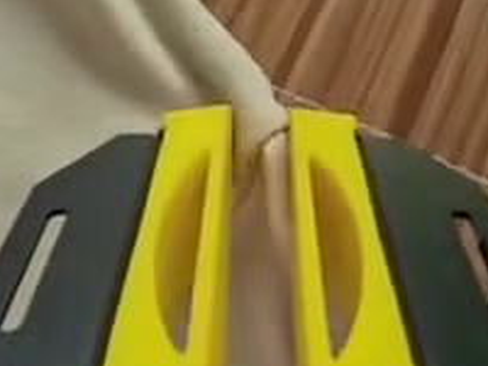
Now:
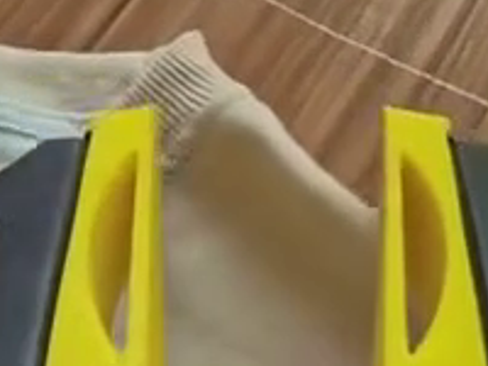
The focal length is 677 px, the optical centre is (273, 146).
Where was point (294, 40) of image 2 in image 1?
out of view
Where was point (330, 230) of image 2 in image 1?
out of view
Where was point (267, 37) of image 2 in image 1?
out of view
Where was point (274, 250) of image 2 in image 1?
out of view
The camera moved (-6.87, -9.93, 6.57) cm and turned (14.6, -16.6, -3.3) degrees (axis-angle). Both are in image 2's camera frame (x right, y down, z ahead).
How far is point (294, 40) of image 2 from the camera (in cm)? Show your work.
Same point in image 1: out of view, so can't triangulate
Depth by eye: about 19.2 cm
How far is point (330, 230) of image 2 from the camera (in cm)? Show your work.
Same point in image 1: out of view, so can't triangulate
Depth by eye: about 15.2 cm
